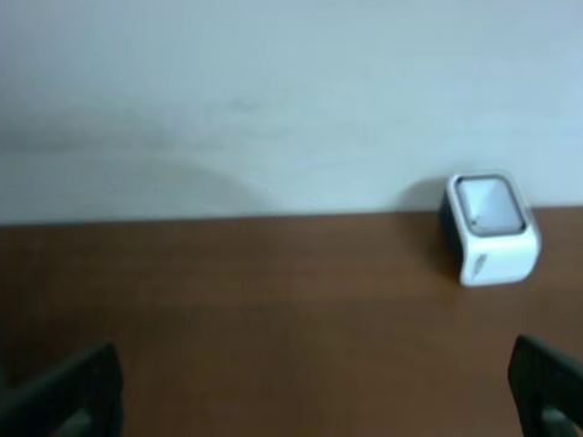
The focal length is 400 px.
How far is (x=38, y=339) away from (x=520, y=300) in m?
0.55

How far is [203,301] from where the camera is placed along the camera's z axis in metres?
0.47

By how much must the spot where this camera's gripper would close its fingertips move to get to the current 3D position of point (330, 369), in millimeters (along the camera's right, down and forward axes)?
(35, 120, 304)

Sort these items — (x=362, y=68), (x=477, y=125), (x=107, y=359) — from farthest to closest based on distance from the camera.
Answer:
(x=477, y=125) > (x=362, y=68) > (x=107, y=359)

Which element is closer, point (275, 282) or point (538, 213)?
point (275, 282)

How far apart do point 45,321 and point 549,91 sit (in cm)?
64.2

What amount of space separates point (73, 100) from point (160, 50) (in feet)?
0.42

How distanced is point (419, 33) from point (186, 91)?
26.3cm

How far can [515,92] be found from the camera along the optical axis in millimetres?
444

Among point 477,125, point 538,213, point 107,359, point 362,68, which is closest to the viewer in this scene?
point 107,359

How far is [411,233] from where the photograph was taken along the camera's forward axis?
531 millimetres

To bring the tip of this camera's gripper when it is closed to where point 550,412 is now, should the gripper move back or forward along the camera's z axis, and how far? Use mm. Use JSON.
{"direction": "back", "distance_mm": 19}

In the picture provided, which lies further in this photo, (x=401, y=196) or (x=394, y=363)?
(x=401, y=196)

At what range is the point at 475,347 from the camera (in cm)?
40.4

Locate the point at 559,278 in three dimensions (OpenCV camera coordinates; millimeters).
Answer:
(329, 74, 460)

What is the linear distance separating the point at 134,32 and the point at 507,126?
1.451 ft

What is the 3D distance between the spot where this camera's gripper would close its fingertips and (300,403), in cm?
31.7

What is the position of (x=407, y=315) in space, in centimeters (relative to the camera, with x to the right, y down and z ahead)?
(13.2, 10.9, 43.9)

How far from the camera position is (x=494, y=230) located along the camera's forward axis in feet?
1.43

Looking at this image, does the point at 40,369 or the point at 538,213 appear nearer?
the point at 40,369

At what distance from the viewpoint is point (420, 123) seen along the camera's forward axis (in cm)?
47.4

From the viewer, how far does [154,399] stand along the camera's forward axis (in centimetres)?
39.0

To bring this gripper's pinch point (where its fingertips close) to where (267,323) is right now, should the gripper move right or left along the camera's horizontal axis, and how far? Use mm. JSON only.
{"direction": "left", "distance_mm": 31}

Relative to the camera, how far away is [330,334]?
0.43 metres

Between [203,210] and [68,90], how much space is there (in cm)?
21.7

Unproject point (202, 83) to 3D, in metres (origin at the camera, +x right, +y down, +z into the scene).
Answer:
(-0.099, -0.152, 0.449)

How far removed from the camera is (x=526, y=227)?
0.43 m
